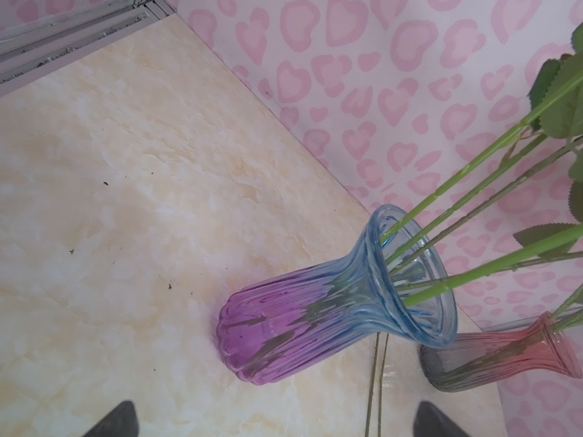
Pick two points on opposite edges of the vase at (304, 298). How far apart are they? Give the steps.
True size ≈ 22.1 cm
Opposite edges: (220, 316), (443, 270)
Apparent size = sqrt((443 - 220)^2 + (316 - 270)^2) = 228 px
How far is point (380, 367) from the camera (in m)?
0.499
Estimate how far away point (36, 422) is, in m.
0.216
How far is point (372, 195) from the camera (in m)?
0.702
